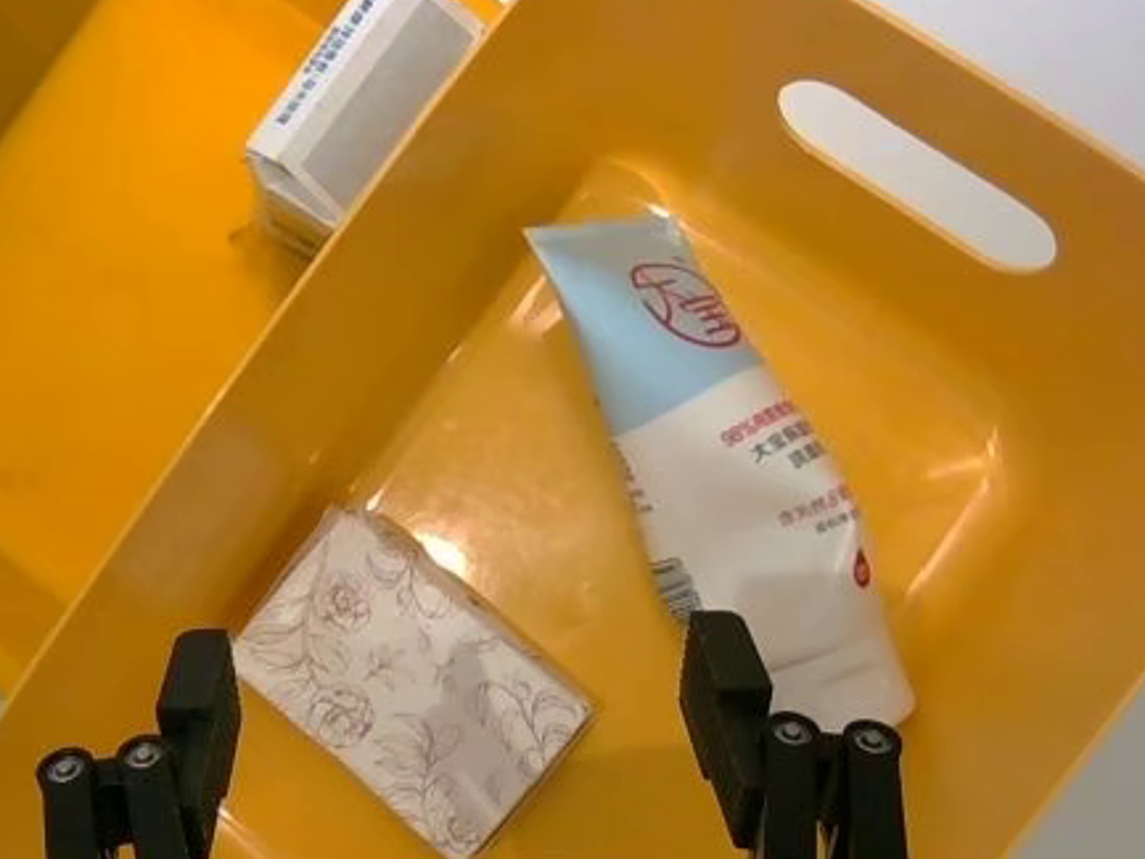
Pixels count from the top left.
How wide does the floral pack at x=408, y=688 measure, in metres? 0.065 m.
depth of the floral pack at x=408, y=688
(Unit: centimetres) 31.6 cm.
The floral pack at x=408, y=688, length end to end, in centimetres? 10.0 cm.
